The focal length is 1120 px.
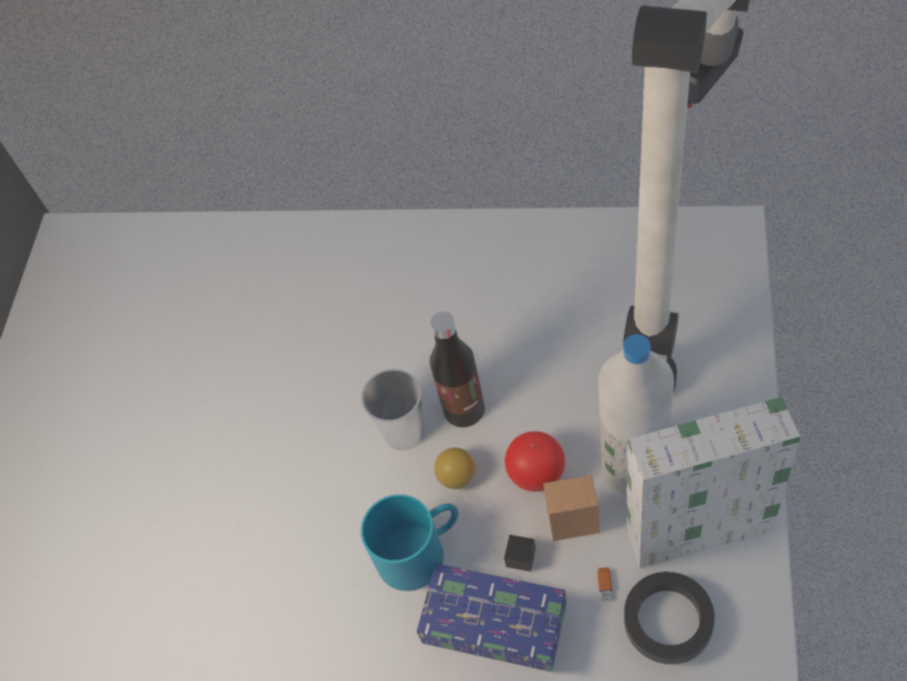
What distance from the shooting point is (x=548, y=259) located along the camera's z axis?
1.716 metres

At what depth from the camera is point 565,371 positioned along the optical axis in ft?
5.277

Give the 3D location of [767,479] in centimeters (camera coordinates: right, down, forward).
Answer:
(36.3, 16.0, 129.4)

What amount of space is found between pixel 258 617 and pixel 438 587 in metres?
0.252

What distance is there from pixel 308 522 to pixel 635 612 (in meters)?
0.457

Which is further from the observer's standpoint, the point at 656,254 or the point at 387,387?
the point at 387,387

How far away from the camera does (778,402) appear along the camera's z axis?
1242 millimetres

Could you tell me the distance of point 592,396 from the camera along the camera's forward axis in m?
1.581

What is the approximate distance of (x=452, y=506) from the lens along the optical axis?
4.703 feet

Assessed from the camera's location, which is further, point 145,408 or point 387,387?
point 145,408

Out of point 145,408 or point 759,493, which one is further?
point 145,408

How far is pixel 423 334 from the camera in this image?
5.488 ft

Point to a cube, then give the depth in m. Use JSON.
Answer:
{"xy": [520, 552], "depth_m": 1.437}

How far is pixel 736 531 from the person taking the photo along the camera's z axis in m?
1.410

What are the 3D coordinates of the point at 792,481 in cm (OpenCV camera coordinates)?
(71.9, 30.0, 237.6)

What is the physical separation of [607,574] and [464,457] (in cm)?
24.1

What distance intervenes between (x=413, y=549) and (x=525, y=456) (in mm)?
196

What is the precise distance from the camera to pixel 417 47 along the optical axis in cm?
321.4
